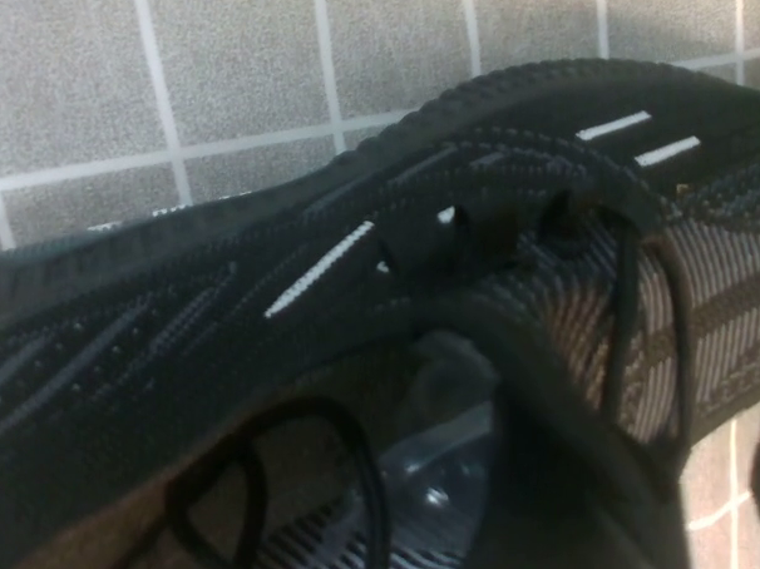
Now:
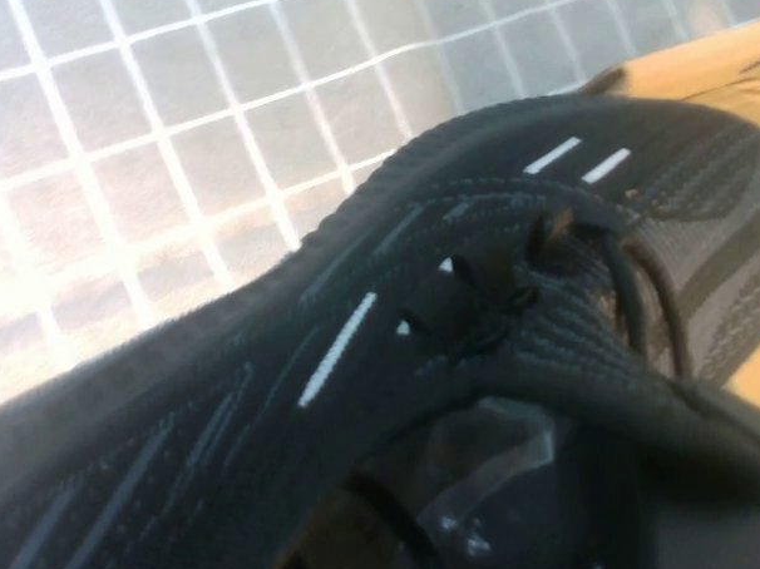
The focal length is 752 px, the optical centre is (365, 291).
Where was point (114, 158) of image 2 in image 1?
out of view
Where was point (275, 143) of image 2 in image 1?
out of view
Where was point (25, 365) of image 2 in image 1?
out of view
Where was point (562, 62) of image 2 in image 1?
out of view
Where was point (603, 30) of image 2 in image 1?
out of view
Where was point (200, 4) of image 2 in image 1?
out of view
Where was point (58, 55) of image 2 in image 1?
out of view
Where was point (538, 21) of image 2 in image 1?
out of view
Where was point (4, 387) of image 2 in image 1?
out of view
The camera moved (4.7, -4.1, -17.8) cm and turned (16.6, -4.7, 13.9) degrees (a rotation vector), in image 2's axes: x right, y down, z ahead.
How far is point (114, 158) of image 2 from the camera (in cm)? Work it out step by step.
In image 1: out of view, so can't triangulate
Depth ≈ 36.2 cm
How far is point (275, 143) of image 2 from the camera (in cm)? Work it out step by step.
In image 1: out of view, so can't triangulate
Depth ≈ 38.4 cm
